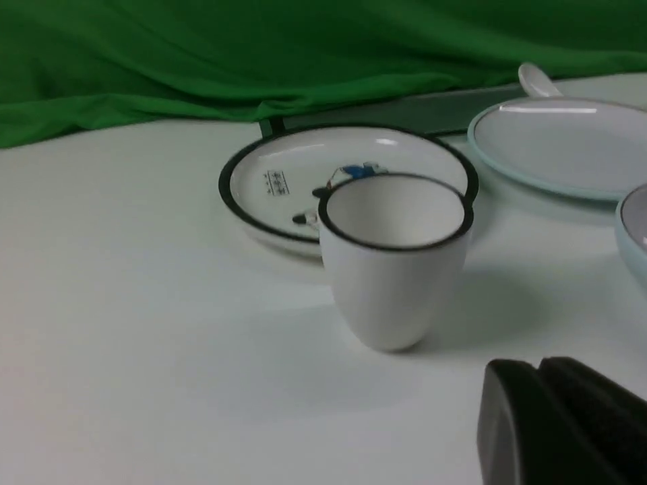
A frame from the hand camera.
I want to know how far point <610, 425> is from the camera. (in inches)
approximately 3.7 in
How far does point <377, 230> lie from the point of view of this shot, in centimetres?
approximately 34.4 cm
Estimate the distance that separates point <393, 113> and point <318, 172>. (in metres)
approximately 0.148 m
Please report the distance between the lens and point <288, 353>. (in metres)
approximately 0.331 m
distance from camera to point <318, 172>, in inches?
approximately 19.5 in
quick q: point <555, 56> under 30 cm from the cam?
no
